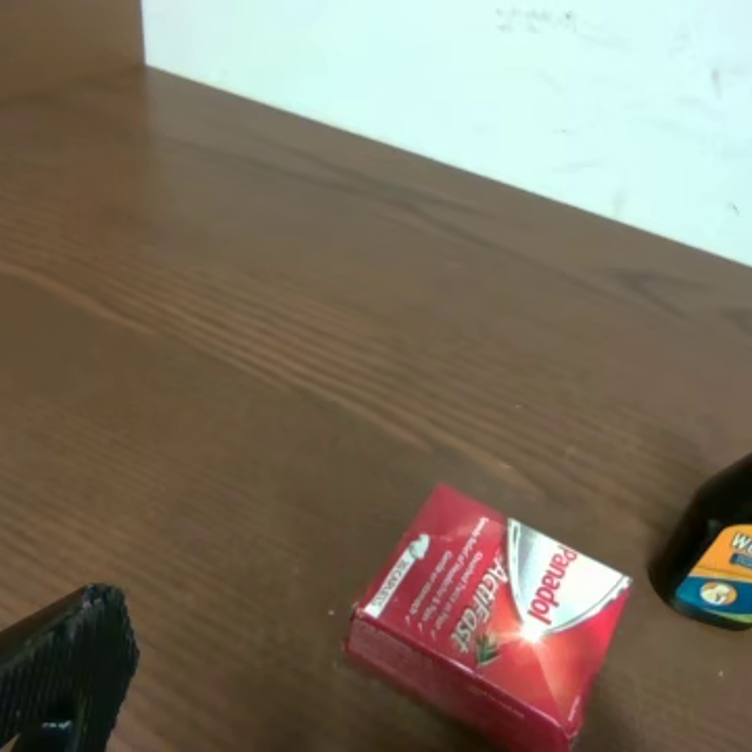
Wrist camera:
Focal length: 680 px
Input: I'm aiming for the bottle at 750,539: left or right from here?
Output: right
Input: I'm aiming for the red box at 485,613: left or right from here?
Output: right
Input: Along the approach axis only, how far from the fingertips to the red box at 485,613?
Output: 109 mm
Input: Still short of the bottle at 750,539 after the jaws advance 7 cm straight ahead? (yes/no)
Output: yes
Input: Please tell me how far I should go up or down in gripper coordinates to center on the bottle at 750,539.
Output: 98 mm down
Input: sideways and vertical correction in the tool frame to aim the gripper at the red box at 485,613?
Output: 18 mm to the right, 109 mm down
